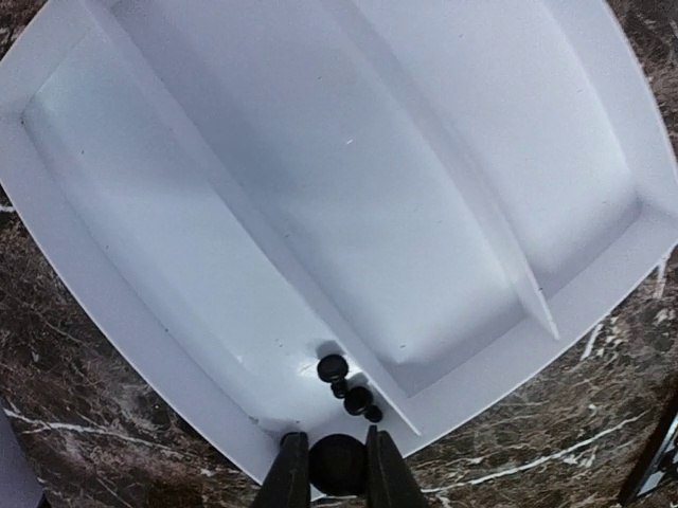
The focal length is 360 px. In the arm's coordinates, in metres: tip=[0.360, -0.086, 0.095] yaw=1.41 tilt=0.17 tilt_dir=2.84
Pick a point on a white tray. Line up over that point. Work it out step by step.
White tray: at (422, 189)
Where the gripper would land: (332, 325)
Offset right in the image: about 0.041 m
Offset up in the image: about 0.064 m
Image right, in the arm's axes = (cos(yaw), sin(yaw)) = (cos(1.41), sin(1.41)) = (0.160, 0.987)
Image up, in the arm's axes = (-sin(yaw), cos(yaw)) = (-0.987, 0.160)
Move = offset right * image right + offset up * image up = 0.041 * (0.160, 0.987) + 0.064 * (-0.987, 0.160) = (-0.057, 0.051) m
Goal = tip + move = (0.360, -0.086) + (-0.057, 0.051) = (0.303, -0.035) m
Length of the move = sqrt((-0.057)^2 + 0.051^2) = 0.076 m
Already lined up (within 0.02 m)? 0.076 >= 0.02, so no
